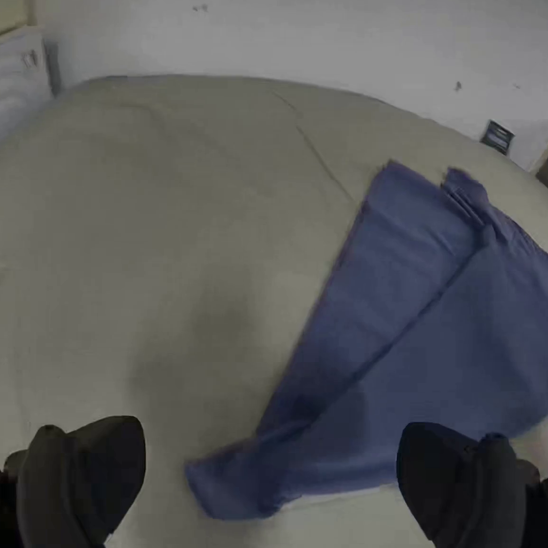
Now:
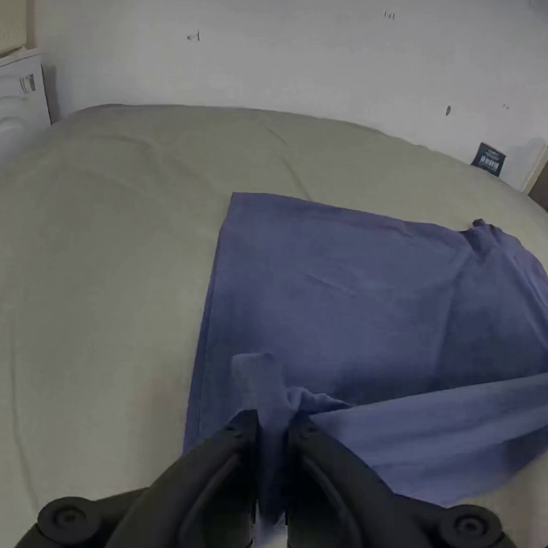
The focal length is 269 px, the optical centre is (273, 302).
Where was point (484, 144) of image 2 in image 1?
[493, 122]
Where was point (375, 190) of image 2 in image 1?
[388, 160]
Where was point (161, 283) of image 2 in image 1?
[180, 242]
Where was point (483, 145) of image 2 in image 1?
[492, 123]
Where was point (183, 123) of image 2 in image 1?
[192, 92]
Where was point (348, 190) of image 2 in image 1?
[361, 158]
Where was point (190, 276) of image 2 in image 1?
[210, 235]
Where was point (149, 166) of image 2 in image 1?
[161, 132]
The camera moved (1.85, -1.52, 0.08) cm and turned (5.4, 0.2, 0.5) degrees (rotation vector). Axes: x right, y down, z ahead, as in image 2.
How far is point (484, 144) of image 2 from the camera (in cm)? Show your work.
Same point in image 1: (493, 122)
Lens distortion: too large to triangulate
Depth by eye ≈ 80.4 cm
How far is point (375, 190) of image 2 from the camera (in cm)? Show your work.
Same point in image 1: (388, 160)
Lens distortion: too large to triangulate
Depth by eye ≈ 43.0 cm
